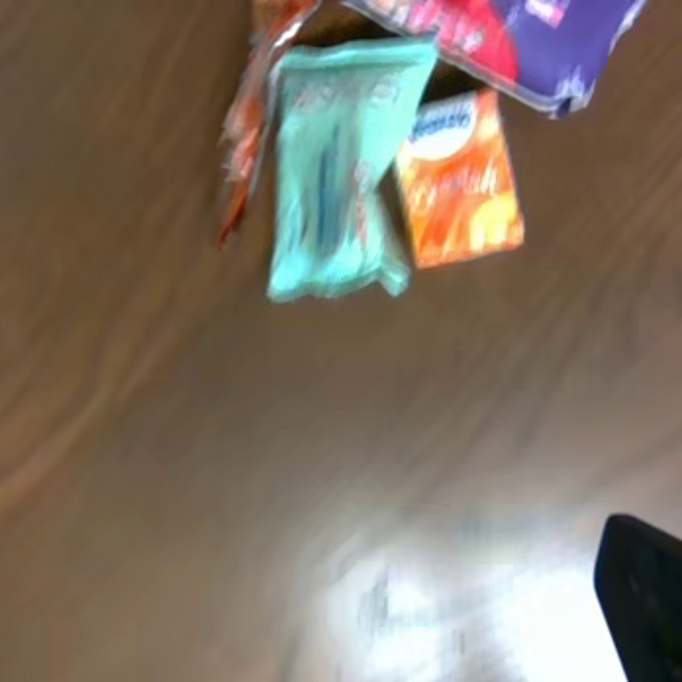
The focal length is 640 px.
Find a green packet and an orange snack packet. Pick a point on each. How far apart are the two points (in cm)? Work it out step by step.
Green packet: pixel (351, 85), depth: about 29.9 cm
Orange snack packet: pixel (455, 177), depth: about 31.0 cm
Offset across the image: about 6.6 cm
Depth offset = 31.0 - 29.9 = 1.1 cm
Straight-line distance = sqrt(offset across the image^2 + depth offset^2) = sqrt(6.6^2 + 1.1^2) = 6.7 cm
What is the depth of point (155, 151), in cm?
36.1
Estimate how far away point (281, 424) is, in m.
0.37
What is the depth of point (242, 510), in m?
0.38
